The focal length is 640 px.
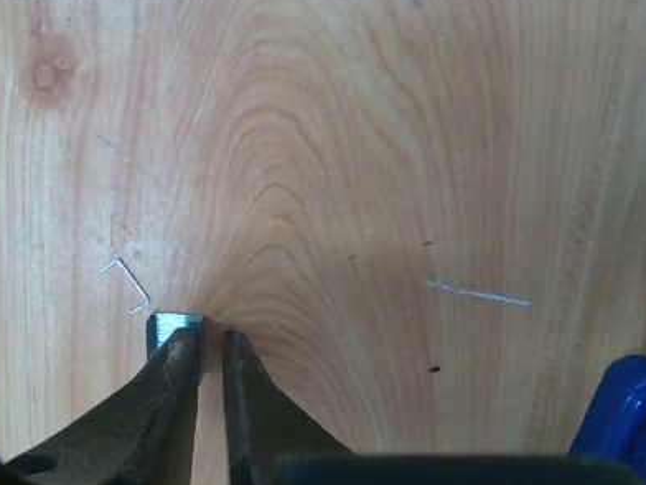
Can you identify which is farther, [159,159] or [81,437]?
[159,159]

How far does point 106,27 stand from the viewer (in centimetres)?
13.0

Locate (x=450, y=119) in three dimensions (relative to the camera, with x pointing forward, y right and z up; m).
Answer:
(0.135, 0.025, 0.025)

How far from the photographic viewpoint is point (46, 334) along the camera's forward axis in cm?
15.0

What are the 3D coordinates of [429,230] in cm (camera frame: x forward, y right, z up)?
(14.2, 2.2, 0.3)

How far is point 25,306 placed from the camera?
0.148 meters

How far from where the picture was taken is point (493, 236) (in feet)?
0.466

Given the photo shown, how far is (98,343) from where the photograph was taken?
151 millimetres

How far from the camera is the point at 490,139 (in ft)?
0.447

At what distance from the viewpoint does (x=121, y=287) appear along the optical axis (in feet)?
0.480

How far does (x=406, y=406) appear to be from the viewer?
154 millimetres

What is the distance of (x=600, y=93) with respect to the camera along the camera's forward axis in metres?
0.133

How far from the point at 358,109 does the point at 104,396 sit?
3.65 inches

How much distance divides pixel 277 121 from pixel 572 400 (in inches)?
3.62

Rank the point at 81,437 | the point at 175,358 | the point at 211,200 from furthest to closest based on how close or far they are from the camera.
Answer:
the point at 211,200, the point at 175,358, the point at 81,437

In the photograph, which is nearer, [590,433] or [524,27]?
[524,27]

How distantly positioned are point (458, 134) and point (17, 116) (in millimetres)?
95

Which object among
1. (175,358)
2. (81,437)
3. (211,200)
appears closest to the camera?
(81,437)

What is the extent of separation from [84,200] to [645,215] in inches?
4.70

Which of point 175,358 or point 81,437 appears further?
point 175,358

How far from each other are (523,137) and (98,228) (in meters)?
0.093

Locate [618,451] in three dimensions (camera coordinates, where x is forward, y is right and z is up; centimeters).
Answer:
(14.7, 6.4, -4.5)
